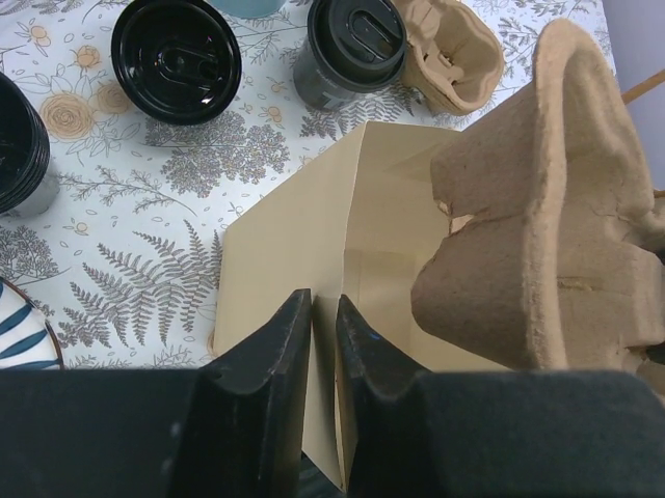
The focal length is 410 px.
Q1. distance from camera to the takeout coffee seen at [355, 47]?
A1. 32 cm.

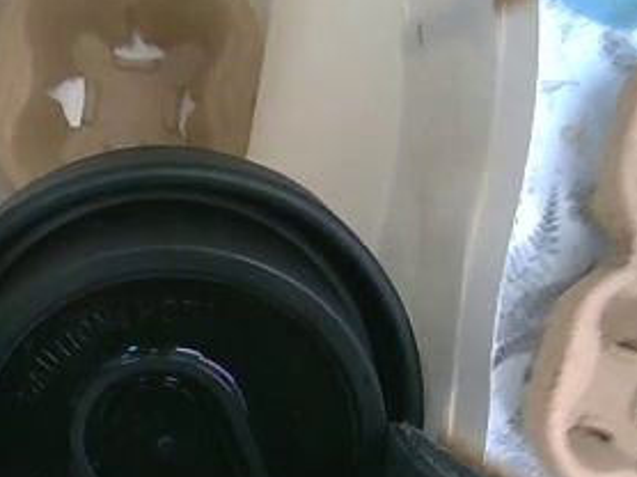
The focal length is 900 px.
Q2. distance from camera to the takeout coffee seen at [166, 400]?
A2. 14 cm.

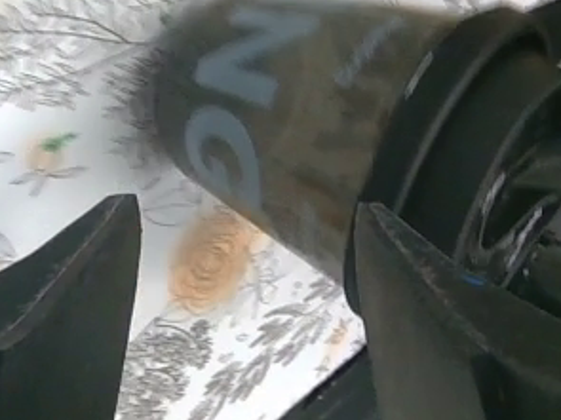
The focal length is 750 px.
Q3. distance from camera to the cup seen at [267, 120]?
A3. 18 cm.

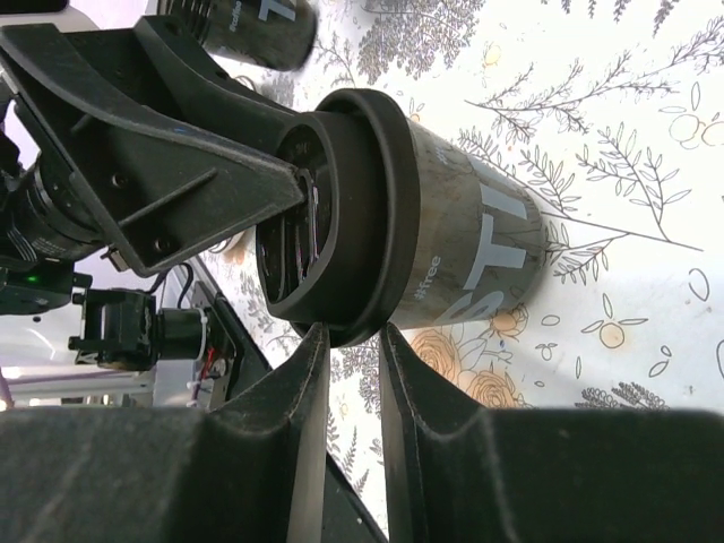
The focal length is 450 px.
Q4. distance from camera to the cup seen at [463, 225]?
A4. 15 cm.

